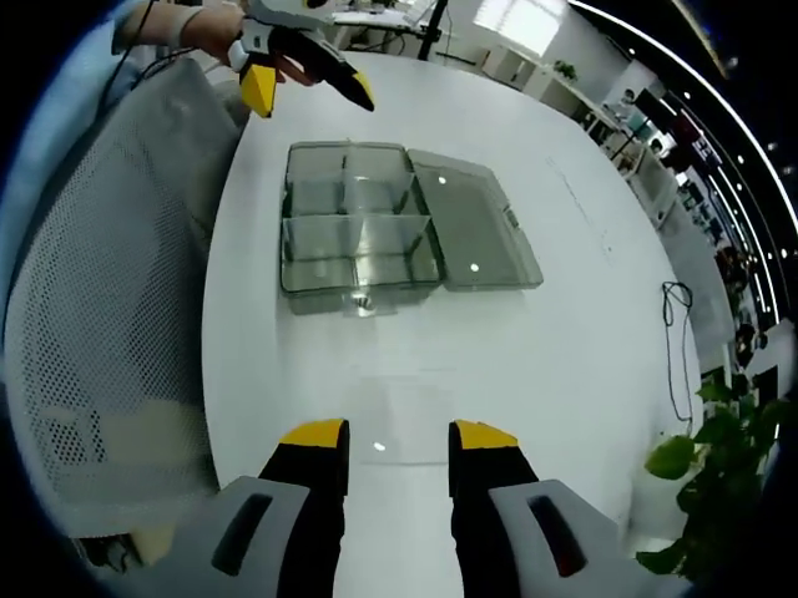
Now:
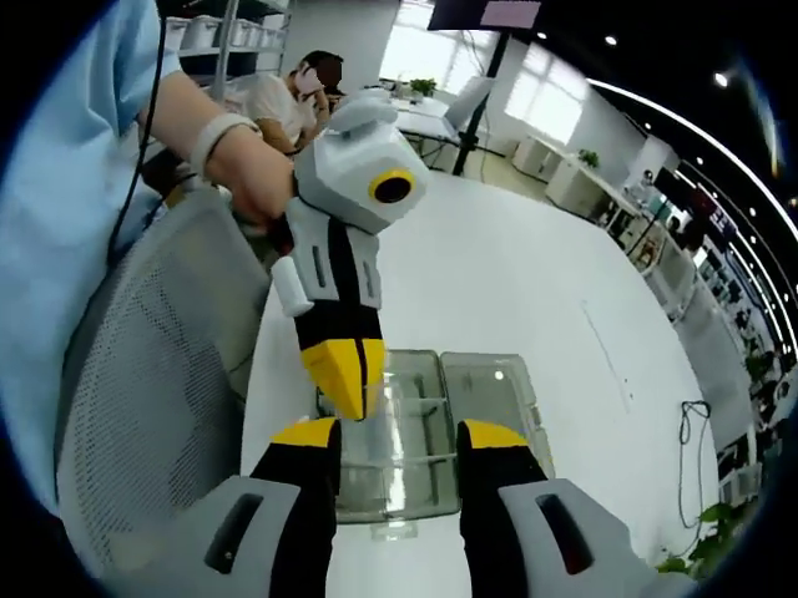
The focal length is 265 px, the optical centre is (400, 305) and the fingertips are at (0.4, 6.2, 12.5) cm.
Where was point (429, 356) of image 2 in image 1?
[396, 151]
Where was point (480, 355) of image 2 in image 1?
[450, 159]
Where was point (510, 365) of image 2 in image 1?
[480, 175]
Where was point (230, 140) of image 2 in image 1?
[200, 16]
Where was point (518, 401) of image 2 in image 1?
[490, 206]
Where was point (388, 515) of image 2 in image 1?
[361, 299]
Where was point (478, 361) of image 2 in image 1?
[448, 165]
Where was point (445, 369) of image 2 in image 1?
[414, 163]
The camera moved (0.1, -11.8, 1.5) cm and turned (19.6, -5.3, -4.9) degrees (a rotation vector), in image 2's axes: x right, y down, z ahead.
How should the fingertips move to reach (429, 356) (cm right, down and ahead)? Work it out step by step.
In image 1: (396, 151)
Lens distortion: too large to triangulate
Depth by eye ≈ 26.1 cm
Right of the camera ≈ 3.0 cm
Down from the camera ≈ 5.2 cm
From the fingertips = (right, down, depth) - fingertips = (3.0, 5.2, 26.1) - (0.4, 6.2, 12.5) = (2.6, -1.0, 13.6) cm
Is that point where the fingertips would close? no
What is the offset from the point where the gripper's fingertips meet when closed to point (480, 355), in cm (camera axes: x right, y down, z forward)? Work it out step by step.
In image 1: (450, 159)
Lens distortion: too large to triangulate
Depth by eye ≈ 28.5 cm
Right of the camera ≈ 9.1 cm
Down from the camera ≈ 5.7 cm
From the fingertips = (right, down, depth) - fingertips = (9.1, 5.7, 28.5) - (0.4, 6.2, 12.5) = (8.7, -0.5, 16.0) cm
Is that point where the fingertips would close? no
